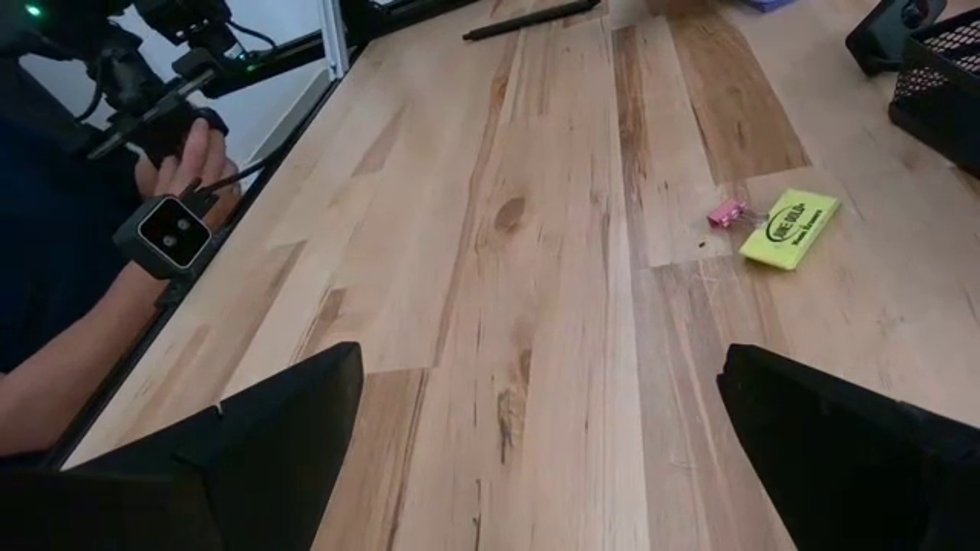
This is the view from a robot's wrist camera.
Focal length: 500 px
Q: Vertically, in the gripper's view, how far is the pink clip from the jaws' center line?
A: up: 0.005 m
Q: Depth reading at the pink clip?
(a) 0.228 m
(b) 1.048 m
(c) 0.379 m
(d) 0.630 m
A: a
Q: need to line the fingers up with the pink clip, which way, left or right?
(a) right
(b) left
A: a
